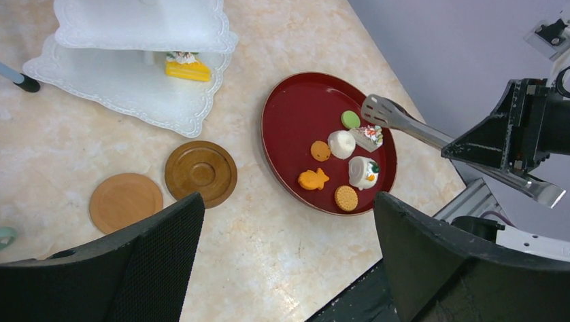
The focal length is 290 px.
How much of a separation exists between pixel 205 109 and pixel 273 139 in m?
0.13

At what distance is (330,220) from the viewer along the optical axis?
0.53 metres

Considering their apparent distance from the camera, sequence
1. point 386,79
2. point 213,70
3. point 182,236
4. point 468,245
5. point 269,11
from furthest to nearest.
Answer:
1. point 386,79
2. point 269,11
3. point 213,70
4. point 182,236
5. point 468,245

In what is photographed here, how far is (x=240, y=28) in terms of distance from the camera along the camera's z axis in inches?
24.04

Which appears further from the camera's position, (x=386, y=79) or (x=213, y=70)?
(x=386, y=79)

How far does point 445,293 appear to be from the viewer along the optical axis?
8.0 centimetres

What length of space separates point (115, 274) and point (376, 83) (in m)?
0.74

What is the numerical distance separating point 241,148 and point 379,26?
1.911 feet

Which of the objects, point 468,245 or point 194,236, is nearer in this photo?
point 468,245

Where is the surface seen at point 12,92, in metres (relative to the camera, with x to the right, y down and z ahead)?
(-0.373, -0.093, 0.402)

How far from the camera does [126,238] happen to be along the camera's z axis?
0.291 ft

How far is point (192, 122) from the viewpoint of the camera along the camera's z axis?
0.48 m

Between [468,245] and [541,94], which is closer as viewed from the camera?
[468,245]

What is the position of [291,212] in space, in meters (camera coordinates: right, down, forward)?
(0.011, 0.089, 0.503)

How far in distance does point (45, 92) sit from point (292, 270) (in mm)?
449

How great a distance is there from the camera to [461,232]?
0.09 metres

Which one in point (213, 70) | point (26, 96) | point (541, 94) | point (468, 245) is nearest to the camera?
point (468, 245)

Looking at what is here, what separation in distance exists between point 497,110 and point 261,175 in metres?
0.34

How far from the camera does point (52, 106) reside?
0.41 metres

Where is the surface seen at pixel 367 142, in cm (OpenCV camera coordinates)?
(16.9, -3.7, 59.8)

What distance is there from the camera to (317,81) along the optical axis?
0.63 metres

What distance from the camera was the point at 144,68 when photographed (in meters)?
0.48

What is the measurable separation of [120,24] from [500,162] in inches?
18.59
